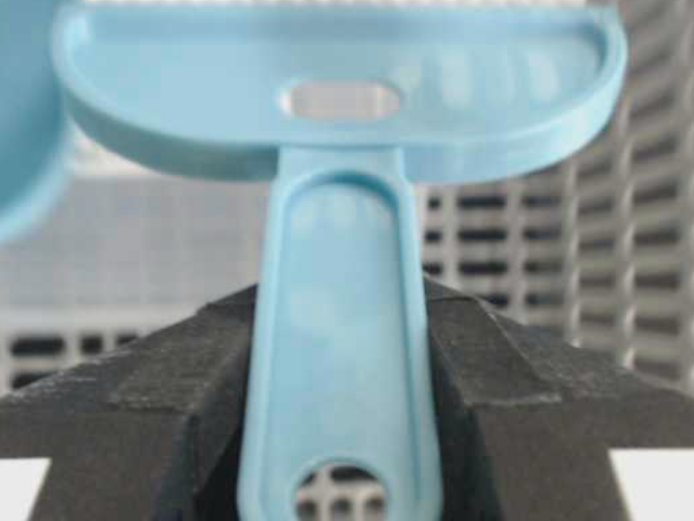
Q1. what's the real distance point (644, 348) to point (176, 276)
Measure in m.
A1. approx. 0.164 m

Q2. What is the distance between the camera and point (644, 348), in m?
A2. approx. 0.302 m

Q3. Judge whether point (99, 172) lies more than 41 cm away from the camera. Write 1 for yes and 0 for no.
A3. 0

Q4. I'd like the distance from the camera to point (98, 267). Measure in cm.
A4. approx. 28.5 cm

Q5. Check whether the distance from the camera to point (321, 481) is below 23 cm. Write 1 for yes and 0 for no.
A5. 0

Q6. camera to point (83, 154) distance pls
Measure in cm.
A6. approx. 28.5 cm

